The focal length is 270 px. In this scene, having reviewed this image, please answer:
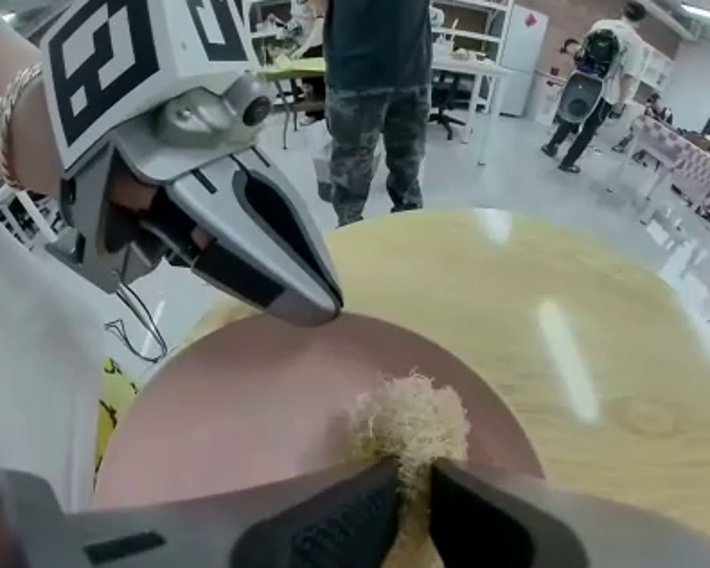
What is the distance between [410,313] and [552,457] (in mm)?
139

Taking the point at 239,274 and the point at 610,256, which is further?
the point at 610,256

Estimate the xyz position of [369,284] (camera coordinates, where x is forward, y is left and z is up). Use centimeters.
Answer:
(22.2, -1.1, -0.1)

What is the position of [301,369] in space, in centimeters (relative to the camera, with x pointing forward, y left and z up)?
(16.1, 3.4, -5.1)

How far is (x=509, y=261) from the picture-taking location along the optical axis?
0.736 ft

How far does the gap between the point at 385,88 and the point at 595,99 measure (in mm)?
2127

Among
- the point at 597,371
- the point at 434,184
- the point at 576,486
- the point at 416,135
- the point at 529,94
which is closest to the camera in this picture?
the point at 576,486

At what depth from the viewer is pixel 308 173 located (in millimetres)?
1956

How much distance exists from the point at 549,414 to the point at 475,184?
2031mm

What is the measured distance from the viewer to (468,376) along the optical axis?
0.14m

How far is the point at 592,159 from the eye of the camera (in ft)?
7.69

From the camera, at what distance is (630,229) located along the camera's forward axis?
150.4cm

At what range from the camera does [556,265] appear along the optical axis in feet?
0.71

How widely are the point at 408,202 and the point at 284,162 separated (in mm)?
1323

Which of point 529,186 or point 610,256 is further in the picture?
point 529,186

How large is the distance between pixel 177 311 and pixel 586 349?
4.887ft

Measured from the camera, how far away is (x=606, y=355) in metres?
0.15

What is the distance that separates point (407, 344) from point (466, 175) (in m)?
2.13

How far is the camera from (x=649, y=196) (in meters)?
1.72

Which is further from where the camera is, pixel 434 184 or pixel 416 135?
pixel 434 184

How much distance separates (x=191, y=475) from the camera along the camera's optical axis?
0.446 ft

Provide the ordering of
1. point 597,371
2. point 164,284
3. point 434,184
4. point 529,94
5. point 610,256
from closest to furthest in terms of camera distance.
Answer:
point 597,371 < point 610,256 < point 164,284 < point 434,184 < point 529,94

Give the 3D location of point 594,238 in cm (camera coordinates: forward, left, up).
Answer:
(24.0, -26.9, 6.4)
